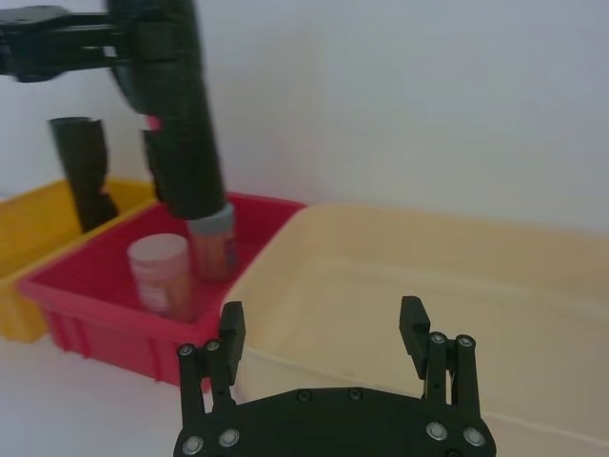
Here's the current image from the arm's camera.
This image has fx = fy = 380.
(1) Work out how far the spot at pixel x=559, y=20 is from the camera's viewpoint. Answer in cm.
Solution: ~32.9 cm
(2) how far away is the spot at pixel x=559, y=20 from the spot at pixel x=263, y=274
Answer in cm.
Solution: ~34.6 cm
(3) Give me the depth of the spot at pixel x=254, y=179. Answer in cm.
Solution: ~48.2 cm
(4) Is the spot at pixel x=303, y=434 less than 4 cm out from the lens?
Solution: No
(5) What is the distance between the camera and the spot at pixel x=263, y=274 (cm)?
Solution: ~33.9 cm
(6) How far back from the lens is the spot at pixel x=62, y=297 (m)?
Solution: ~0.288 m
